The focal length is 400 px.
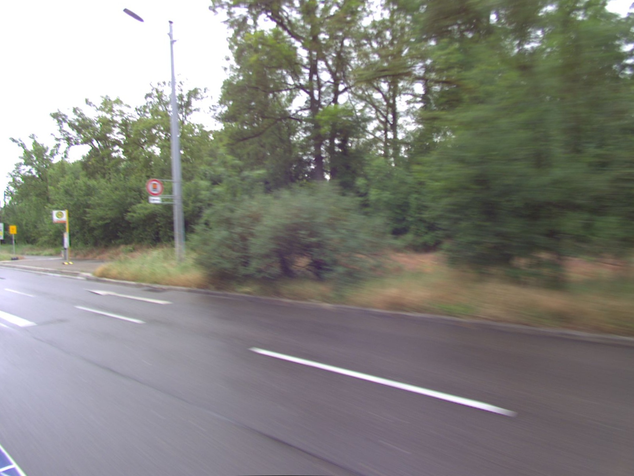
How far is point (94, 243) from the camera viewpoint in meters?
31.7

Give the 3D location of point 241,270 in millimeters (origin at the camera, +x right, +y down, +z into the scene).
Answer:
(-2228, 933, 11423)

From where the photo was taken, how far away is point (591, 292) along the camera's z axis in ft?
21.7

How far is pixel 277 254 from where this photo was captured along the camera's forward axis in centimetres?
945

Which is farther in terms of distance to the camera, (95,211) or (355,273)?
(95,211)

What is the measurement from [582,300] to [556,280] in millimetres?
525

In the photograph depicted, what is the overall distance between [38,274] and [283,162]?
15.0m

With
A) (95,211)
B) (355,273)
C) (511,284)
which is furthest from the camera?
(95,211)

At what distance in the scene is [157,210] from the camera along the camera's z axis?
79.5 feet

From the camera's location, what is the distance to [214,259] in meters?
10.4

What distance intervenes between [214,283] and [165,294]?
5.64ft

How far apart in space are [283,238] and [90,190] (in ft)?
91.4

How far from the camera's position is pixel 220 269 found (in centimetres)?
1036

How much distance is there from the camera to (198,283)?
11253mm

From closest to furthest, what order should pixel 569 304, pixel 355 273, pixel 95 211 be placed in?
pixel 569 304, pixel 355 273, pixel 95 211

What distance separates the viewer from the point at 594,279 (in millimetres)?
7233

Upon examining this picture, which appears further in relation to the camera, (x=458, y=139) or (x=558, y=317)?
(x=458, y=139)

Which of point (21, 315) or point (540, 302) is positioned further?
point (21, 315)

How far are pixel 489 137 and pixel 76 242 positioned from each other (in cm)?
3975

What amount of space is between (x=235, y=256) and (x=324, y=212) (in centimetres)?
274

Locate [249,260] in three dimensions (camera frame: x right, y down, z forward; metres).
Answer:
(-1.79, 0.58, 10.29)

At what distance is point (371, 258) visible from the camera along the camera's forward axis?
9373 mm

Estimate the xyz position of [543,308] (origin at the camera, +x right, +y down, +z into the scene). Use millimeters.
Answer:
(3488, 1062, 6405)
